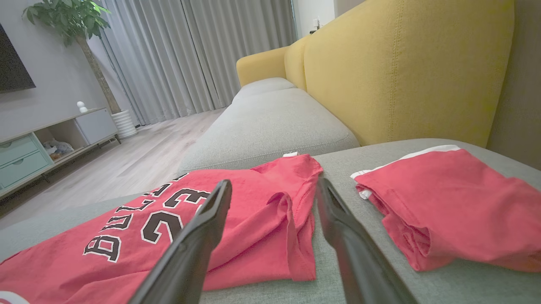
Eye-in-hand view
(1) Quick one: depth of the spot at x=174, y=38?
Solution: 3124 mm.
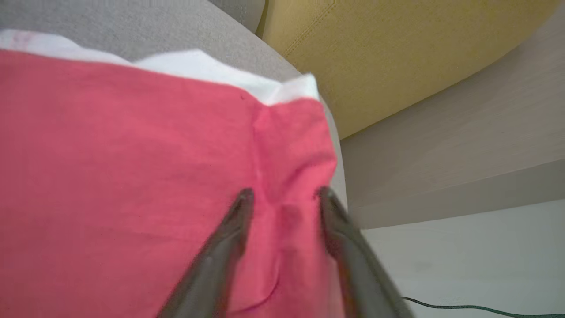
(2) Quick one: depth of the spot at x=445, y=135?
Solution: 420 mm.
